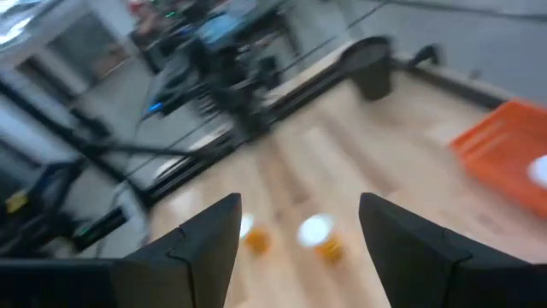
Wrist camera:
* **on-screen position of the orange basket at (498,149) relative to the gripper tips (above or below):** Above.
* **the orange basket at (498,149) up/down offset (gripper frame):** Down 7 centimeters.
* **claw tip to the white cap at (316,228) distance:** 29 centimeters.
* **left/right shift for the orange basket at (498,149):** Right 31 centimeters.
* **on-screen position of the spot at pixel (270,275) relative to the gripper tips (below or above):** Below.
